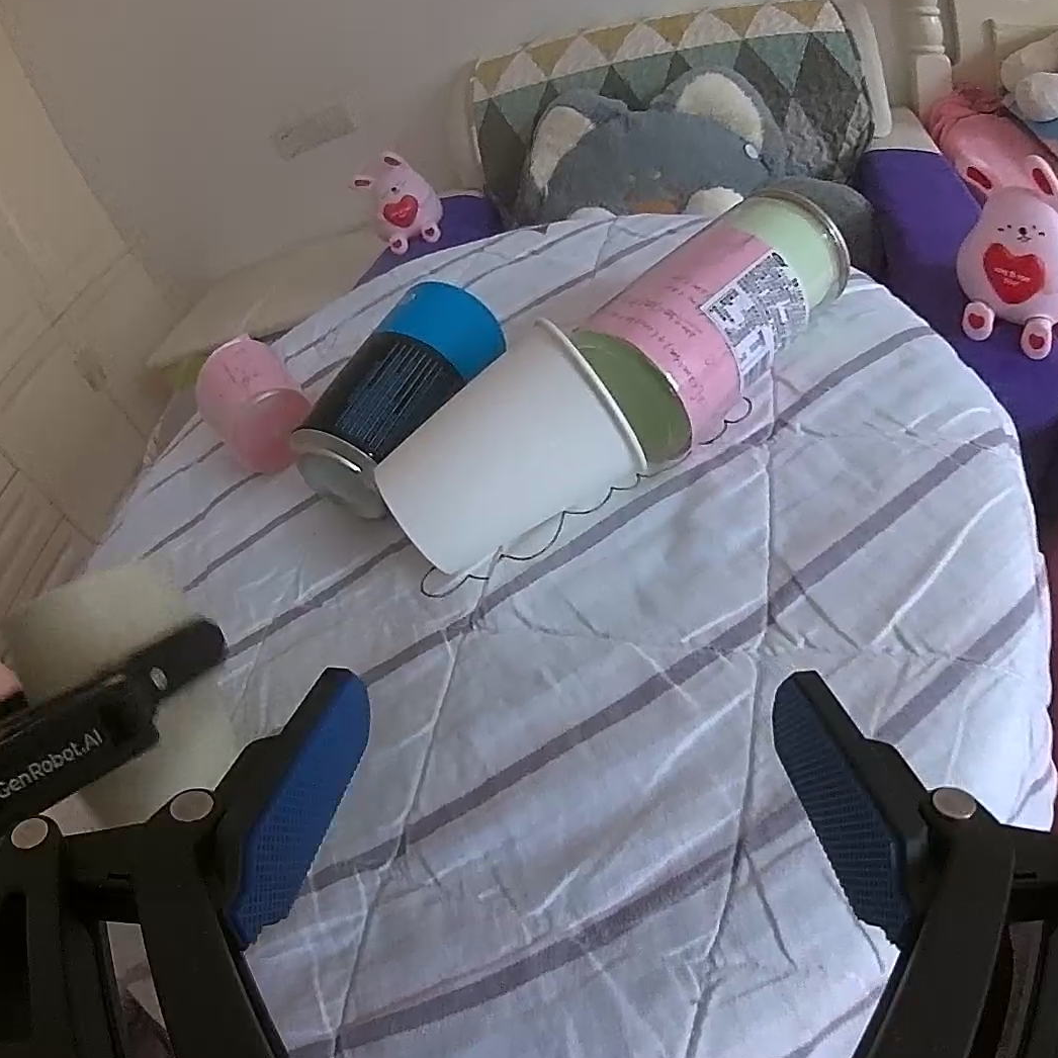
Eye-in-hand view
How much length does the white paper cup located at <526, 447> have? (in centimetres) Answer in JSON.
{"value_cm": 8.8}

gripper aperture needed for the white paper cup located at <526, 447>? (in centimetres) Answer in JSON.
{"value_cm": 5.9}

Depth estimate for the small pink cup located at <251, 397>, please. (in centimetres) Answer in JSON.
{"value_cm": 31.9}

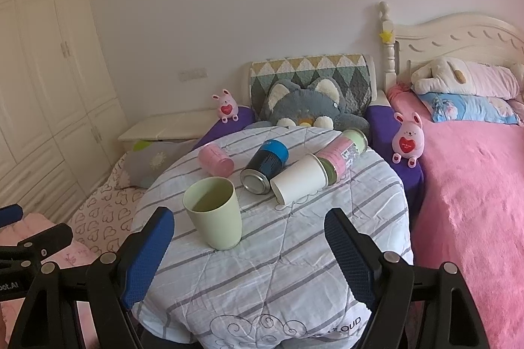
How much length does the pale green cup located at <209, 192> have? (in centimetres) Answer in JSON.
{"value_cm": 11.7}

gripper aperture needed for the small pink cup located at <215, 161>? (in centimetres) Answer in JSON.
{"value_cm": 6.0}

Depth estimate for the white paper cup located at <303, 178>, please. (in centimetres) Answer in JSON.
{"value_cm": 39.8}

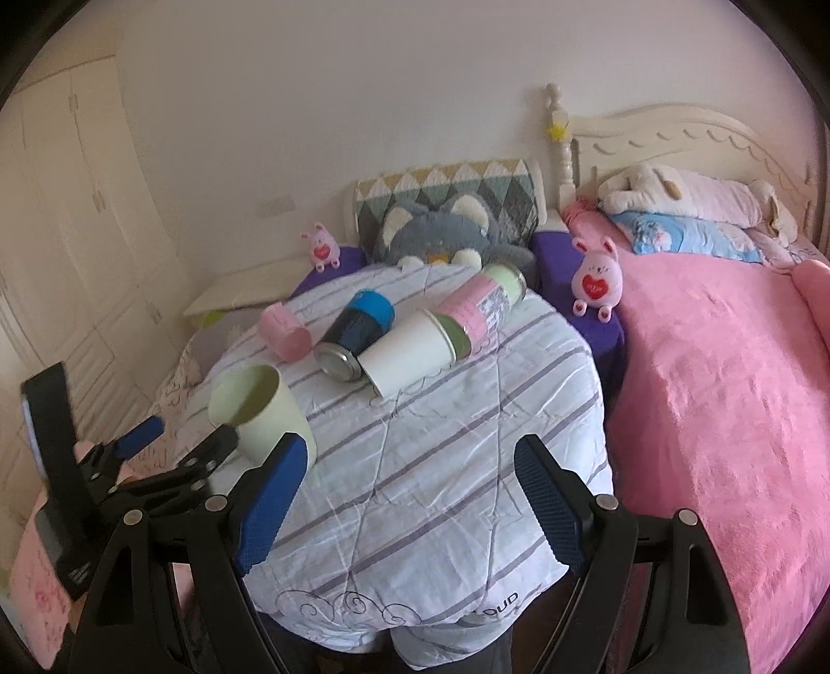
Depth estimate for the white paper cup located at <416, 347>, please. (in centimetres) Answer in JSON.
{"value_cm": 32.9}

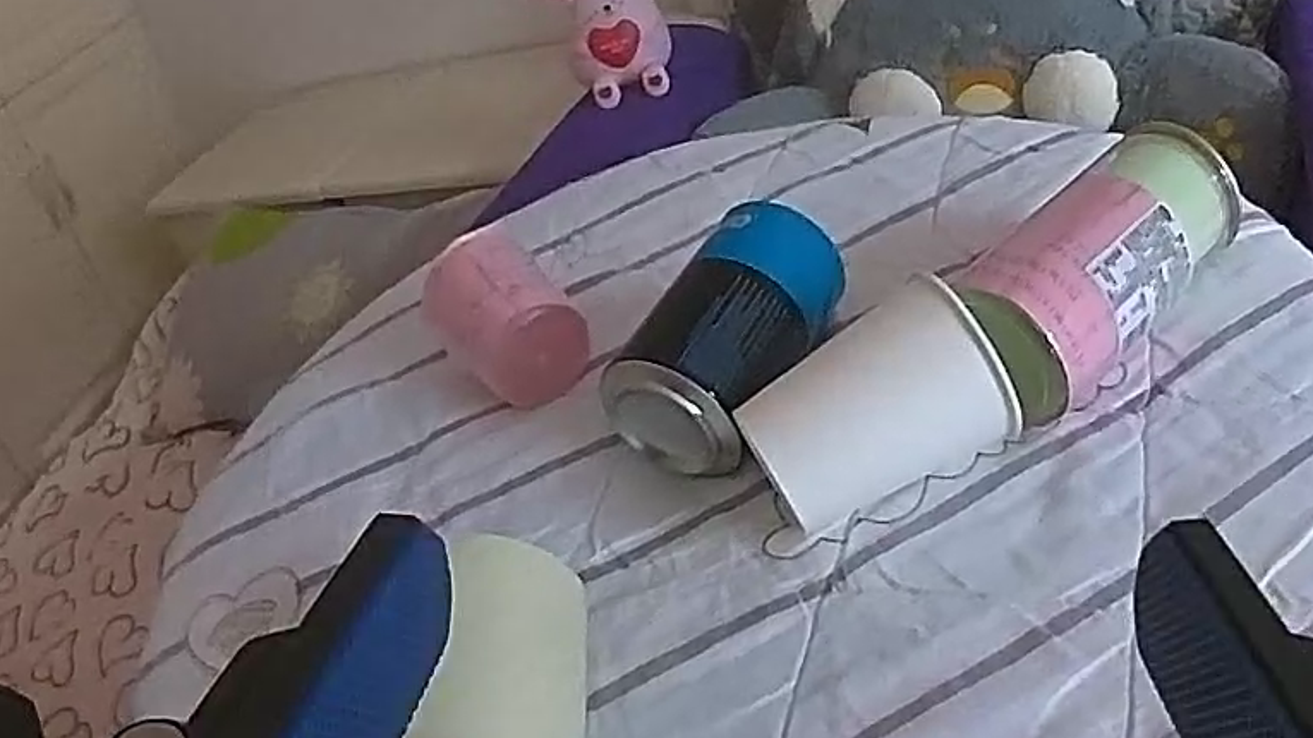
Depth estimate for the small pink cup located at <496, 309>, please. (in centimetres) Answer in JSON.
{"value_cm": 47.8}

